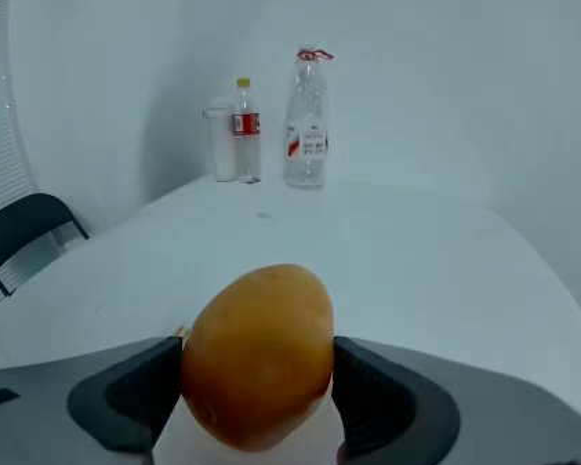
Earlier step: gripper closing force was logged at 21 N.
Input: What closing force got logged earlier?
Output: 21 N
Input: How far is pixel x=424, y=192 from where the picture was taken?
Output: 0.496 m
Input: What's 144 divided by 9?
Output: 16
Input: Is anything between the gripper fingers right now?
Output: Yes, an orange, rounded item that looks like a fruit.
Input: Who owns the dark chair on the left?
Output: Can't tell from a photo.
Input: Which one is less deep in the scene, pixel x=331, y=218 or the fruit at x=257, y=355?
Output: The fruit at x=257, y=355
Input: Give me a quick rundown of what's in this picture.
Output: A gripper holds a round orange item above a white table, with clear bottles and a cup toward the back and a dark chair off to the left.
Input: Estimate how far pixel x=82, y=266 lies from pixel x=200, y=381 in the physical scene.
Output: 0.349 m
